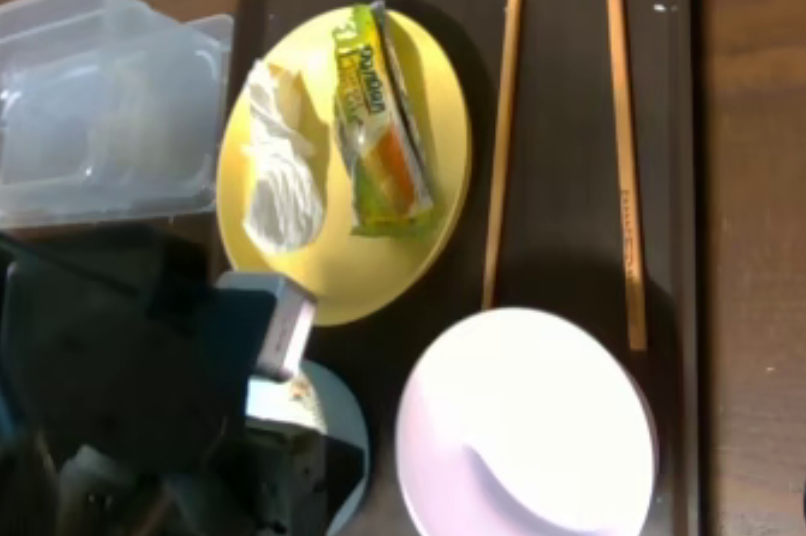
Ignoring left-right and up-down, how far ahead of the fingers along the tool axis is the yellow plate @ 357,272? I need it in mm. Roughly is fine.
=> 314 mm
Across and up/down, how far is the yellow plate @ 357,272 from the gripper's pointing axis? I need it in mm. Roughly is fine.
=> 35 mm left and 143 mm down
